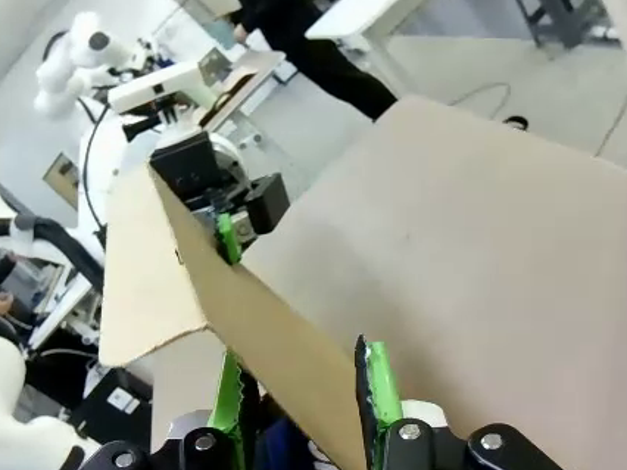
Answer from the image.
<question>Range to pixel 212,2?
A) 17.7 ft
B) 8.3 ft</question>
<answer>A) 17.7 ft</answer>
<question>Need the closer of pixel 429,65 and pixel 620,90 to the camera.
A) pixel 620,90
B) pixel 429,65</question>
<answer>A) pixel 620,90</answer>
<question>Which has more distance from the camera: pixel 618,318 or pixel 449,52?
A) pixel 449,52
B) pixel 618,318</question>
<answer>A) pixel 449,52</answer>
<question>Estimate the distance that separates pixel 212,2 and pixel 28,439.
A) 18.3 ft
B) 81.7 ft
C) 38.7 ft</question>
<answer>A) 18.3 ft</answer>
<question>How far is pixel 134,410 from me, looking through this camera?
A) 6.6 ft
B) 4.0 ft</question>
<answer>A) 6.6 ft</answer>
